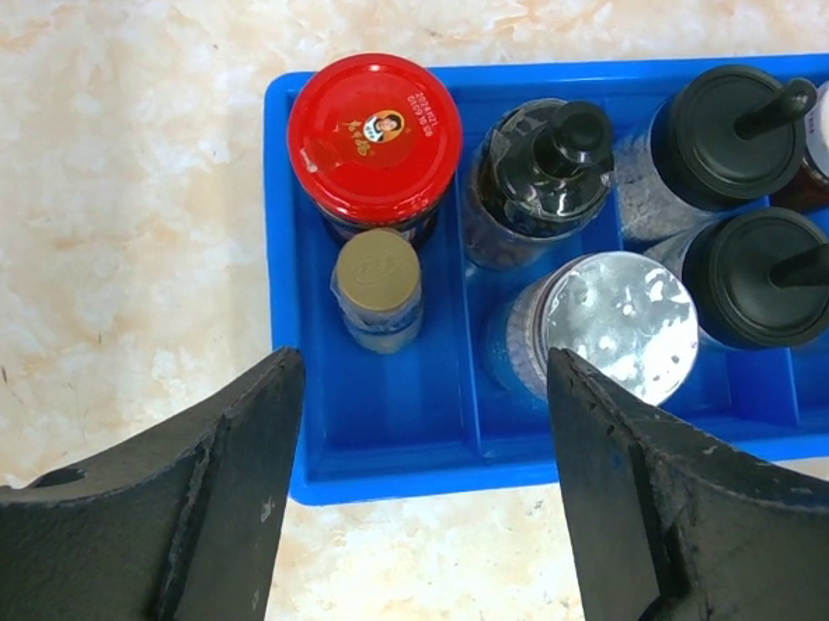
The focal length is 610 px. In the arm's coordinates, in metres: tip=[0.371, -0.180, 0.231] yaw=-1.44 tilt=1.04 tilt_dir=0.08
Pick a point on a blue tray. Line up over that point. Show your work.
Blue tray: pixel (415, 431)
Spot straight below the gripper: (394, 376)
Offset right in the image ≈ 0.013 m
Offset up in the image ≈ -0.031 m
Image right, in the arm's axes = (cos(yaw), sin(yaw)) = (cos(-1.44), sin(-1.44)) = (0.130, -0.991)
Image up, in the arm's axes = (-sin(yaw), cos(yaw)) = (0.991, 0.130)
Move = offset right × image right + offset up × image up = 0.013 × (0.130, -0.991) + (-0.031) × (0.991, 0.130) = (-0.029, -0.017) m
New position = tip + move = (0.371, -0.180) + (-0.029, -0.017) = (0.342, -0.197) m
Distance to move = √((-0.029)² + (-0.017)²) = 0.034 m
Lined up before the move (within 0.02 m)? 0.034 ≥ 0.02, so no
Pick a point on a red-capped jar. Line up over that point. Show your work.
Red-capped jar: pixel (375, 136)
Spot straight below the gripper: (394, 376)
Offset right in the image ≈ -0.013 m
Offset up in the image ≈ 0.086 m
Image right, in the arm's axes = (cos(yaw), sin(yaw)) = (cos(-1.44), sin(-1.44)) = (0.130, -0.991)
Image up, in the arm's axes = (-sin(yaw), cos(yaw)) = (0.991, 0.130)
Move = offset right × image right + offset up × image up = -0.013 × (0.130, -0.991) + 0.086 × (0.991, 0.130) = (0.084, 0.024) m
New position = tip + move = (0.371, -0.180) + (0.084, 0.024) = (0.455, -0.156) m
Distance to move = √(0.084² + 0.024²) = 0.087 m
Lined up before the move (within 0.02 m)? 0.087 ≥ 0.02, so no
